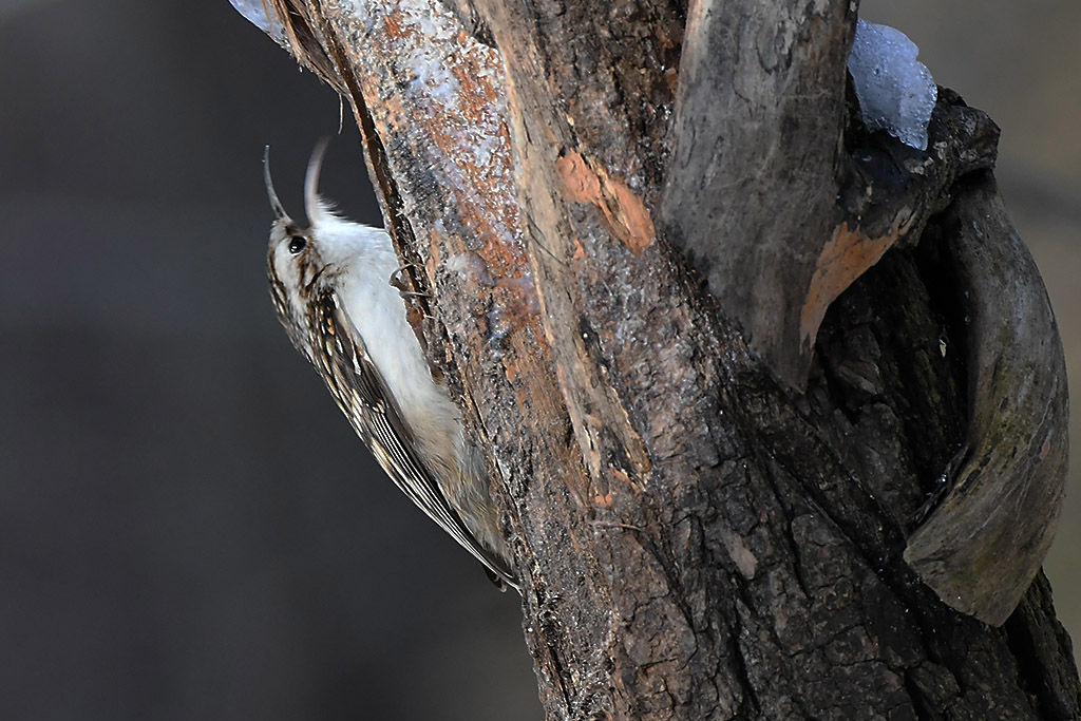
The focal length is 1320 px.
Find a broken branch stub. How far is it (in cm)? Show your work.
Pixel: (1002, 420)
Edges: (989, 174), (992, 622)
Apparent size = sqrt((992 - 989)^2 + (622 - 174)^2) = 448 px
Actual size: about 11.8 cm
Depth = focal length * actual size / apparent size = 1320 * 11.8 / 448 = 34.8 cm
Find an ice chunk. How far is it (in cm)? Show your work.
Pixel: (892, 83)
Edges: (861, 20), (920, 149)
Apparent size = sqrt((920 - 861)^2 + (149 - 20)^2) = 142 px
Actual size: about 3.8 cm
Depth = focal length * actual size / apparent size = 1320 * 3.8 / 142 = 35.3 cm
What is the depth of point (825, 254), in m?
0.334
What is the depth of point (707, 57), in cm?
33.0
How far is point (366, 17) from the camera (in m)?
0.418
